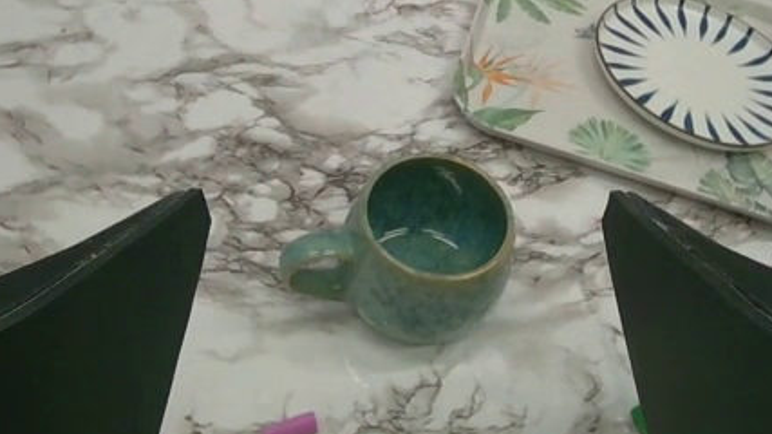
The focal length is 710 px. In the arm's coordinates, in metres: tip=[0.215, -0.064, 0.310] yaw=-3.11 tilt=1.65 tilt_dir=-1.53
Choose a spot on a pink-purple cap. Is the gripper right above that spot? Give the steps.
Pink-purple cap: at (284, 429)
Going straight down, the gripper lands: below the image
Gap right in the image ≈ -0.023 m
Gap up in the image ≈ 0.060 m
Image right, in the arm's axes = (cos(yaw), sin(yaw)) = (cos(-3.11), sin(-3.11)) = (-1.000, -0.032)
Image up, in the arm's axes = (-sin(yaw), cos(yaw)) = (0.032, -1.000)
Move = gap right × image right + gap up × image up = -0.023 × (-1.000, -0.032) + 0.060 × (0.032, -1.000) = (0.025, -0.059) m
New position = tip + move = (0.215, -0.064) + (0.025, -0.059) = (0.240, -0.123) m
Distance to move = √(0.025² + (-0.059)²) = 0.064 m
Lined up (within 0.02 m)? 0.064 ≥ 0.02, so no
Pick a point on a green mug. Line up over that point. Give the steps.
Green mug: at (429, 245)
Going straight down, the gripper lands: below the image
Gap right in the image ≈ 0.057 m
Gap up in the image ≈ 0.188 m
Image right, in the arm's axes = (cos(yaw), sin(yaw)) = (cos(-3.11), sin(-3.11)) = (-1.000, -0.032)
Image up, in the arm's axes = (-sin(yaw), cos(yaw)) = (0.032, -1.000)
Move = gap right × image right + gap up × image up = 0.057 × (-1.000, -0.032) + 0.188 × (0.032, -1.000) = (-0.051, -0.190) m
New position = tip + move = (0.215, -0.064) + (-0.051, -0.190) = (0.164, -0.254) m
Distance to move = √((-0.051)² + (-0.190)²) = 0.197 m
Lined up to begin with (within 0.02 m)? 0.197 ≥ 0.02, so no
